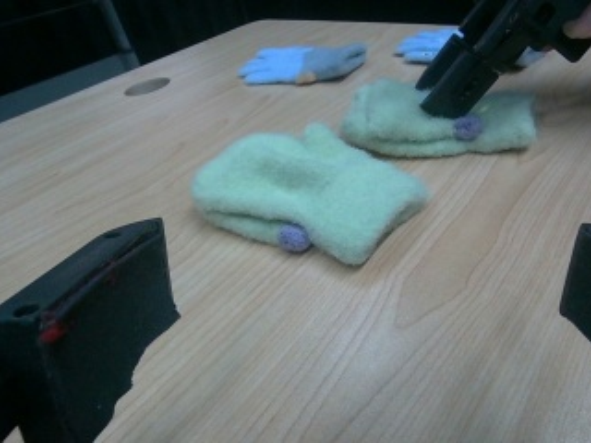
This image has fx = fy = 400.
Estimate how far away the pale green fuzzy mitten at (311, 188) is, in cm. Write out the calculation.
Real span ~ 11.0 cm
Opposite edges: (212, 160), (410, 217)
Apparent span = sqrt((410 - 212)**2 + (217 - 160)**2) = 206 px
Distance from the camera = focal length * real span / apparent span = 400 * 11.0 / 206 = 21.4 cm
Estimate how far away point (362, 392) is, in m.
0.135
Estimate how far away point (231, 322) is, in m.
0.166
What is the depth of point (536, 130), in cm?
25.0
